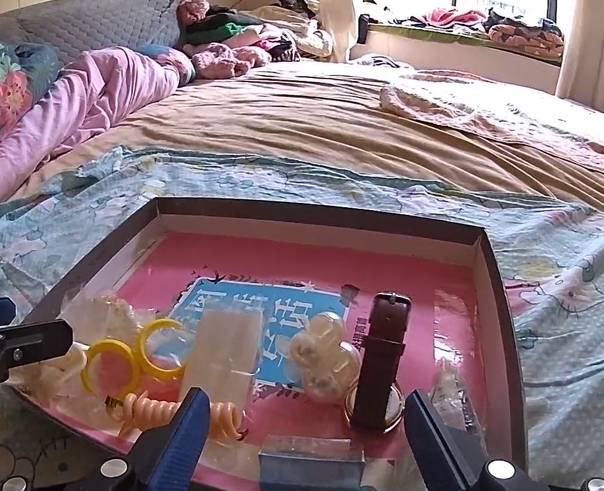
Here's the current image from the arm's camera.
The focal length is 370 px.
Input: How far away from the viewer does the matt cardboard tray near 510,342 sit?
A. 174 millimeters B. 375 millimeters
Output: A.
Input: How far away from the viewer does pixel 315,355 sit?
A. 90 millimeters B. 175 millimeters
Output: B.
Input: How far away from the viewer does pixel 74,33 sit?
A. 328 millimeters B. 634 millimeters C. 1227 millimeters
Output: C.
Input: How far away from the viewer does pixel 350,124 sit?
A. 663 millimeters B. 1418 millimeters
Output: A.
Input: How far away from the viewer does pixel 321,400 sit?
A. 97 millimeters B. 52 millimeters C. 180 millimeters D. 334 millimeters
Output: C.
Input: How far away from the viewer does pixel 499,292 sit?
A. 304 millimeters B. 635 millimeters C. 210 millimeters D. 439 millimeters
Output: C.
